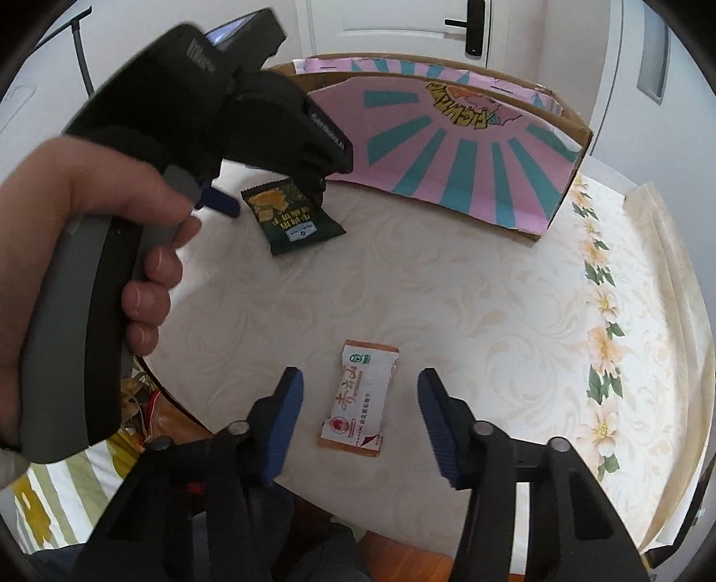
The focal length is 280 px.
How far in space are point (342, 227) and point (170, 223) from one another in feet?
0.434

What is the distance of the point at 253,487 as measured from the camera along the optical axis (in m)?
0.061

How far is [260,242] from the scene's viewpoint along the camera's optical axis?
7.48 inches

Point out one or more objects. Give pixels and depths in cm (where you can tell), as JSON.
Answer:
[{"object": "striped cushion", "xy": [62, 506]}, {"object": "table", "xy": [492, 313], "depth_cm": 14.8}, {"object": "box", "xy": [456, 156], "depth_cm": 16.0}, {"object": "white door", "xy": [394, 27]}]

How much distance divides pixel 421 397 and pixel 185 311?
15.5 centimetres

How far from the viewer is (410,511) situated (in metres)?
0.095

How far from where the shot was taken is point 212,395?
0.128 meters

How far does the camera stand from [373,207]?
0.204m

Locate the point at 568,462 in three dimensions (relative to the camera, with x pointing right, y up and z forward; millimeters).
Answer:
(59, -44, 51)

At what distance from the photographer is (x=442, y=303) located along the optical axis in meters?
0.154

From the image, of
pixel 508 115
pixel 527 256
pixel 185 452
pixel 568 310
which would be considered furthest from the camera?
pixel 527 256

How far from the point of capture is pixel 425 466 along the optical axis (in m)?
0.107

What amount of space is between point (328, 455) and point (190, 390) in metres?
0.086

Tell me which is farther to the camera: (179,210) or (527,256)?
(527,256)

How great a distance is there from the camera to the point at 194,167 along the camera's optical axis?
0.081 meters

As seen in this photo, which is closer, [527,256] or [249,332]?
[249,332]

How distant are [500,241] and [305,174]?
143 millimetres

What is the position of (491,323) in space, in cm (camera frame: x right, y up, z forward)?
(7.6, -1.0, 14.5)
